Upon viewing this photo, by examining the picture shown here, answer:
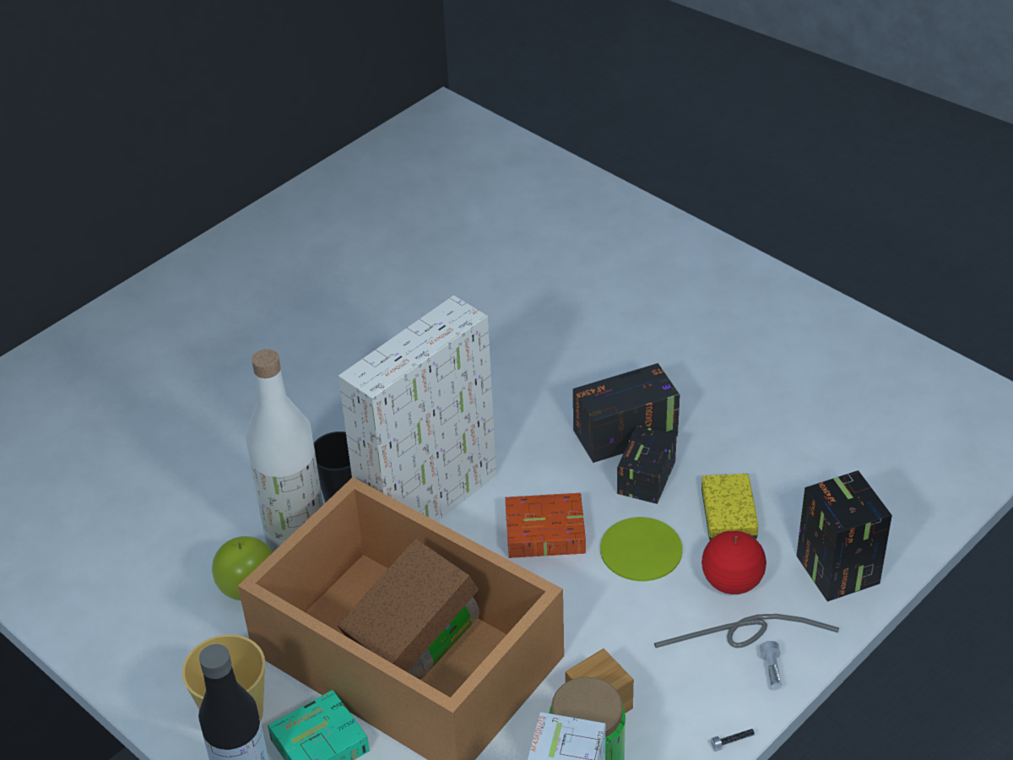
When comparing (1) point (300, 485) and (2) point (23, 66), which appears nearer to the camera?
(1) point (300, 485)

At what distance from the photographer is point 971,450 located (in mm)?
2205

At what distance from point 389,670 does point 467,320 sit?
1.384ft

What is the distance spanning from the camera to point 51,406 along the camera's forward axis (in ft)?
7.611

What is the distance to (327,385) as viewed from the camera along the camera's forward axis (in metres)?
2.332

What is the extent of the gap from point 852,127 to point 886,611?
248.2 cm

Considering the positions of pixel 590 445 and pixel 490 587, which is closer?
pixel 490 587

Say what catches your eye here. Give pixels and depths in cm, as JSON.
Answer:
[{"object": "box", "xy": [843, 535], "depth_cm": 195.9}]

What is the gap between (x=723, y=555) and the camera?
2007 mm

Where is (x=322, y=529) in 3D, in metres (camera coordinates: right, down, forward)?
(-0.213, 0.172, 2.002)

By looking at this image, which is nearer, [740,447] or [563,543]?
[563,543]

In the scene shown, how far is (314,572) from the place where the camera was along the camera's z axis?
6.648 feet

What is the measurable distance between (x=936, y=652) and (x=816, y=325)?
0.990m

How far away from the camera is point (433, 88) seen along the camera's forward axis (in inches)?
111.16

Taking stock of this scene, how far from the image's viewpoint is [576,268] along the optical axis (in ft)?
8.175

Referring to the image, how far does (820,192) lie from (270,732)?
256.5 centimetres

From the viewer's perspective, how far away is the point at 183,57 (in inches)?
94.11

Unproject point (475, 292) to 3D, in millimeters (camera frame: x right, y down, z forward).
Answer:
(-44, -124, 2461)
